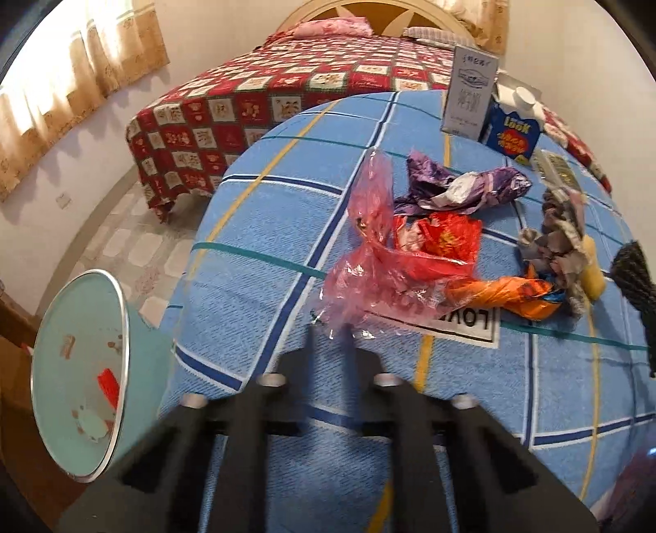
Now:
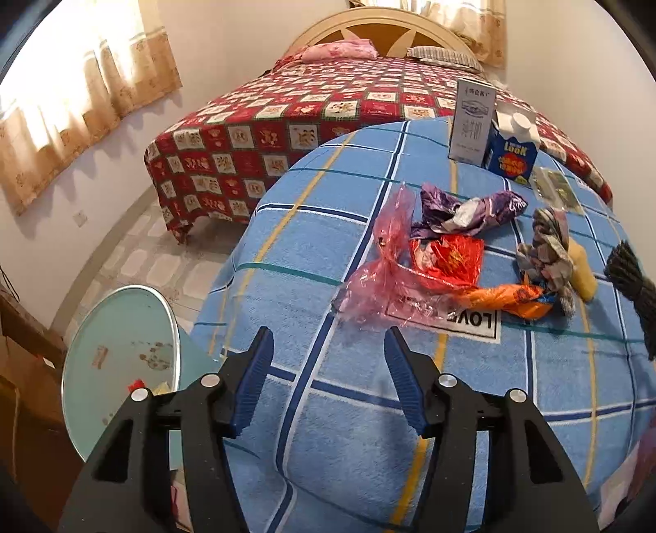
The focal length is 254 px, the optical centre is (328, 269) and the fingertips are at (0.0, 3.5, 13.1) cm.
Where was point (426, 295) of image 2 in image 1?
[410, 285]
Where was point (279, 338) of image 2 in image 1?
[224, 335]
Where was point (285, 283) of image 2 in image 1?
[236, 267]
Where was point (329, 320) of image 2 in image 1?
[285, 315]
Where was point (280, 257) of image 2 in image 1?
[235, 235]
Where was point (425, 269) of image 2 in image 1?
[410, 253]
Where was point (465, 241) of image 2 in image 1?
[460, 221]
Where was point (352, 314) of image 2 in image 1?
[315, 308]
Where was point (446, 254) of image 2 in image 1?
[436, 236]
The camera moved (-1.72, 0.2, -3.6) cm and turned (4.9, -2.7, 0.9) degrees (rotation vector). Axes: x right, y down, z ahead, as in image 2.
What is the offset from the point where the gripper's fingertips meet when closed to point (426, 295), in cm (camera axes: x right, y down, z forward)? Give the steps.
Same point in image 1: (410, 285)
Lens distortion: small
Corrected for the turn = (410, 285) rotated by (-4.9, 2.7, -0.9) degrees = (425, 306)
Shift in y = 306 - 295 = 11 px
Pixels from centre = 306 - 269 = 37 px
Depth = (focal length × move down - pixels from centre × move ahead) / shift = (254 × 0.2 - 37 × (-3.6)) / 11 = (50.8 - (-133.2)) / 11 = 184 / 11 = 16.7 cm
Right of the camera ≈ 6.8 cm
Down from the camera ≈ 1.8 cm
Offset = (right, down, depth) - fingertips = (6.8, 1.8, 16.7) - (0.0, 3.5, 13.1) = (6.8, -1.7, 3.6) cm
Between the fingers? no
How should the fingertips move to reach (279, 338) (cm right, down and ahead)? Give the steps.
Same point in image 1: (224, 335)
Lens distortion: too large to triangulate
Depth by eye ≈ 16.3 cm
Right of the camera ≈ -3.3 cm
Down from the camera ≈ 4.5 cm
Offset = (right, down, depth) - fingertips = (-3.3, 4.5, 16.3) - (0.0, 3.5, 13.1) = (-3.3, 1.0, 3.2) cm
Between the fingers? no
